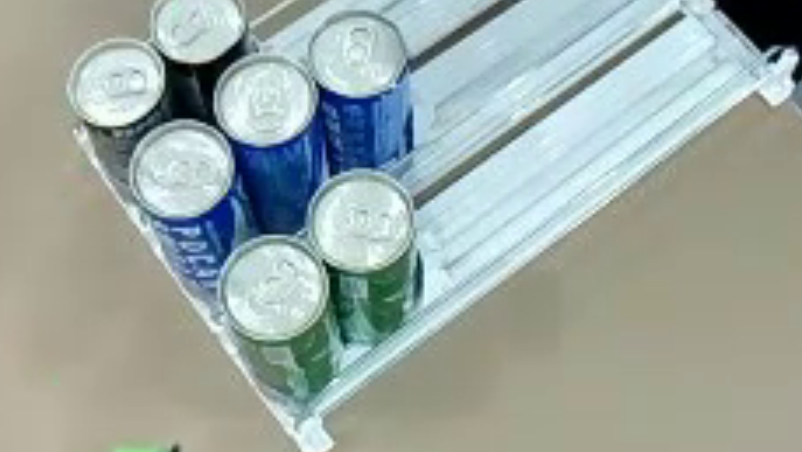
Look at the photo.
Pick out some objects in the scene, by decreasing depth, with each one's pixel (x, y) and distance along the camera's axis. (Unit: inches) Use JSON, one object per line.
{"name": "blue soda can", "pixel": [358, 64], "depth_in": 24.9}
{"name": "blue soda can", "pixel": [267, 106], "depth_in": 24.3}
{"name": "blue soda can", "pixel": [183, 176], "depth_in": 23.5}

